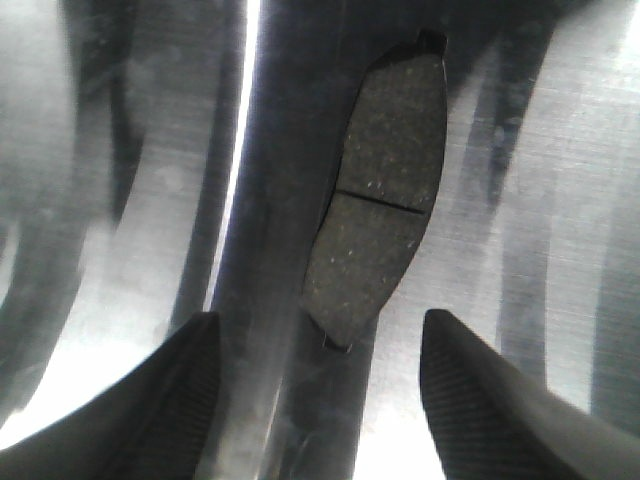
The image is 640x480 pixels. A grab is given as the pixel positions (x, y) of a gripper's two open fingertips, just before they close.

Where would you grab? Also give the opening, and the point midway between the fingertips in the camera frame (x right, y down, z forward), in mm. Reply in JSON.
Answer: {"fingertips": [[303, 179], [457, 226]], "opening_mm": 59, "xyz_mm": [22, -8, 185]}

